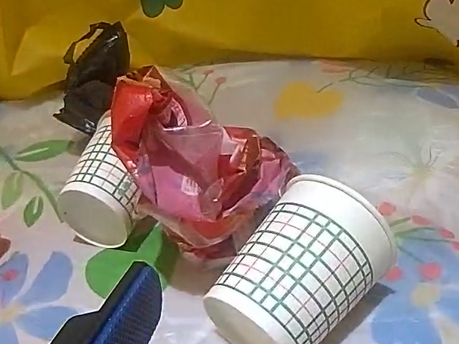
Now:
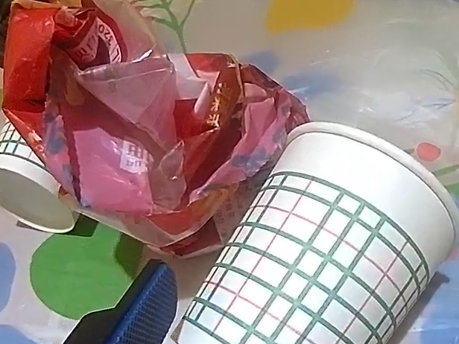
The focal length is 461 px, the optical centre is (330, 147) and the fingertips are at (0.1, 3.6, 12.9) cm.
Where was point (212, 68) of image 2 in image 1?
[242, 136]
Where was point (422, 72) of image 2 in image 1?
[388, 153]
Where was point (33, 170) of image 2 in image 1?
[104, 195]
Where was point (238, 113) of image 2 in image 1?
[256, 166]
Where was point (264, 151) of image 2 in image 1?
[271, 192]
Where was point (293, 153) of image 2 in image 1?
[291, 192]
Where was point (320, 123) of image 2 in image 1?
[310, 175]
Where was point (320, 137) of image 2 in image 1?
[310, 183]
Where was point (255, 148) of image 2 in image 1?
[265, 189]
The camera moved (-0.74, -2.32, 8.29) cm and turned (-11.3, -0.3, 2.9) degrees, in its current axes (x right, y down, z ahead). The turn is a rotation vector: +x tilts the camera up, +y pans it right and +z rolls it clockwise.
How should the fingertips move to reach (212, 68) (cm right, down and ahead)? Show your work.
Same point in image 1: (242, 136)
Lens distortion: small
Corrected for the turn = (242, 136) rotated by (11.3, 0.3, -2.9) degrees = (240, 48)
Disparity in x = 240 - 212 = 28 px
Pixels from centre = 240 - 330 = -90 px
Depth = (focal length × move right - pixels from centre × move ahead) / disparity = (461 × (-0.74) - (-90) × 8.29) / 28 = (-341.14 - (-746.1)) / 28 = 404.96 / 28 = 14.5 cm
Right of the camera = (x - centre x) × depth / focal length = (212 - 330) × 14.5 / 461 = -3.7 cm
Down from the camera = (y - centre y) × depth / focal length = (68 - 147) × 14.5 / 461 = -2.5 cm
Offset = (right, down, depth) - fingertips = (-3.7, -2.5, 14.5) - (0.1, 3.6, 12.9) = (-3.8, -6.1, 1.6) cm
Between the fingers? no
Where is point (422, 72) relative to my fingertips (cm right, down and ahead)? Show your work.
Same point in image 1: (388, 153)
Lens distortion: small
Corrected for the turn = (388, 153) rotated by (11.3, 0.3, -2.9) degrees = (389, 58)
Disparity in x = 389 - 422 = -33 px
Pixels from centre = 389 - 330 = 59 px
Depth = (focal length × move right - pixels from centre × move ahead) / disparity = (461 × (-0.74) - 59 × 8.29) / (-33) = (-341.14 - 489.11) / (-33) = -830.25 / (-33) = 25.2 cm
Right of the camera = (x - centre x) × depth / focal length = (422 - 330) × 25.2 / 461 = 5.0 cm
Down from the camera = (y - centre y) × depth / focal length = (72 - 147) × 25.2 / 461 = -4.1 cm
Offset = (right, down, depth) - fingertips = (5.0, -4.1, 25.2) - (0.1, 3.6, 12.9) = (4.9, -7.7, 12.3) cm
Between the fingers? no
